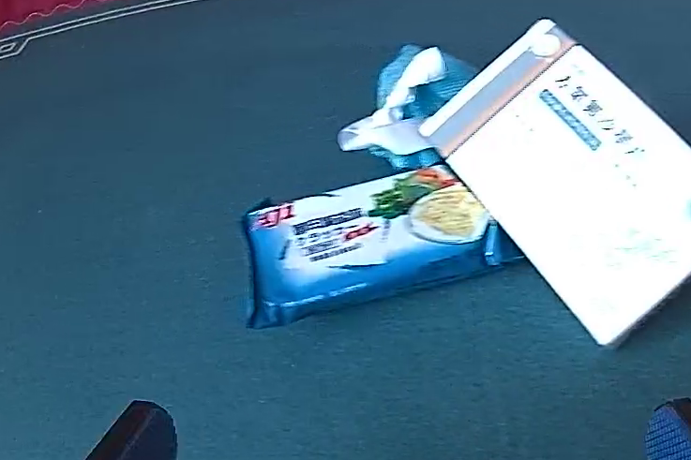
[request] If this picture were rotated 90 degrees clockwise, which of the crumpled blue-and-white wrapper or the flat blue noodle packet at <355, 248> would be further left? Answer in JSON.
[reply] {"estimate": "the flat blue noodle packet"}
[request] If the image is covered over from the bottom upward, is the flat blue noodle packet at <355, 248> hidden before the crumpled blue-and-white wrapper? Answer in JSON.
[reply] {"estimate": "yes"}
